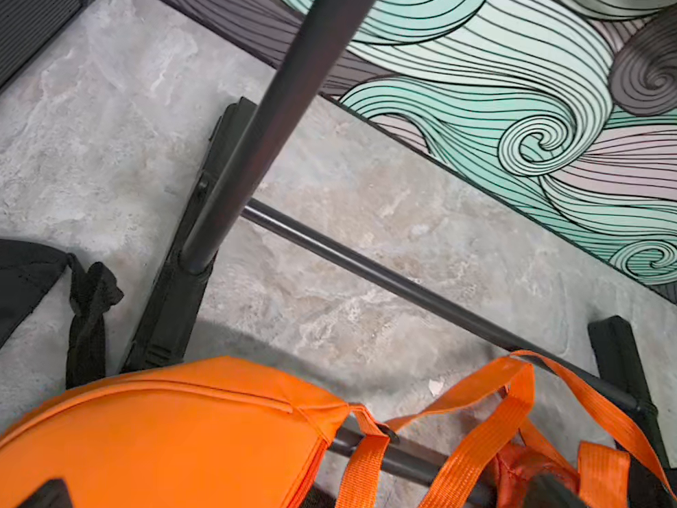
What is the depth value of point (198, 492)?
Approximately 25.8cm.

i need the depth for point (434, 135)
Approximately 67.3cm.

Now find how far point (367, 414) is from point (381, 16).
Approximately 42.9cm.

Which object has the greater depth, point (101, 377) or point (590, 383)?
Point (590, 383).

